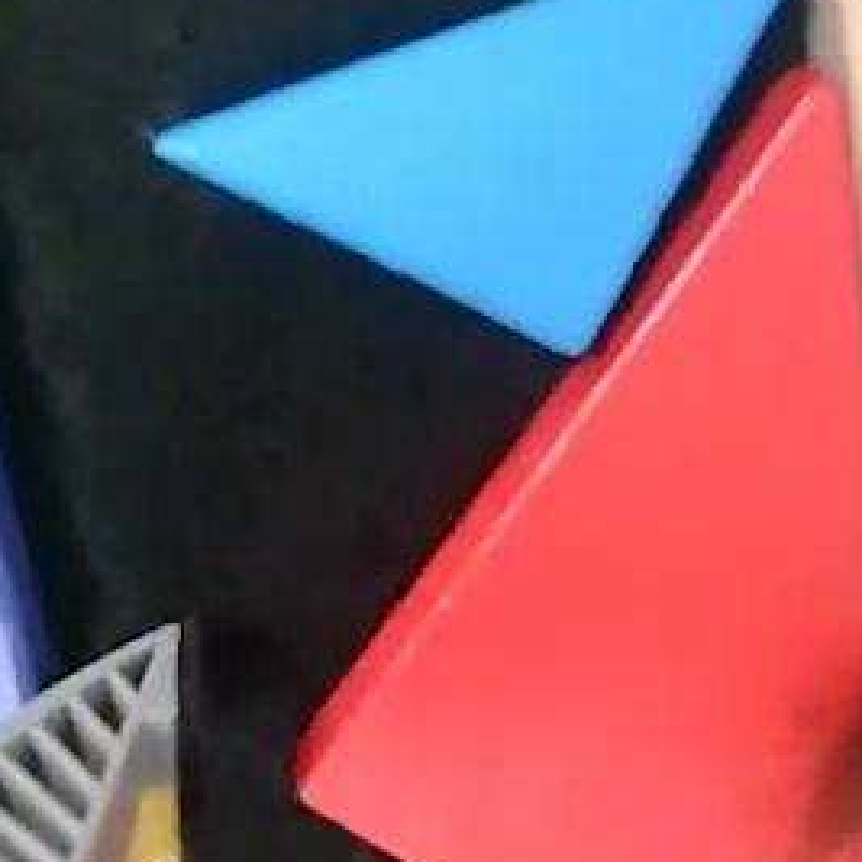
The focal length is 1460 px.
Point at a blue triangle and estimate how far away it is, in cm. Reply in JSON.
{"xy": [502, 159], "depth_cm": 10.2}
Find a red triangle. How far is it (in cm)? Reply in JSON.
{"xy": [602, 724], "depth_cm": 11.5}
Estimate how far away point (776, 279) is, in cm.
10.4
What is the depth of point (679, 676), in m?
0.114
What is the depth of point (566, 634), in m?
0.113
